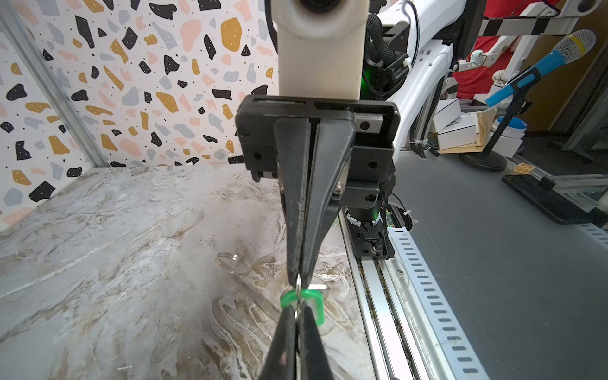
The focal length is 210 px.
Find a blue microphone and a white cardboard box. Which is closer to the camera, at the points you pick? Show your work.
Blue microphone: at (554, 60), depth ≈ 43.9 cm
White cardboard box: at (457, 135), depth ≈ 64.1 cm
Comparison: 43.9 < 64.1
Closer: blue microphone
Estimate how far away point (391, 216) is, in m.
0.46
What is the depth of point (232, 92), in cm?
60.7
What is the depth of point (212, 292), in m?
0.34
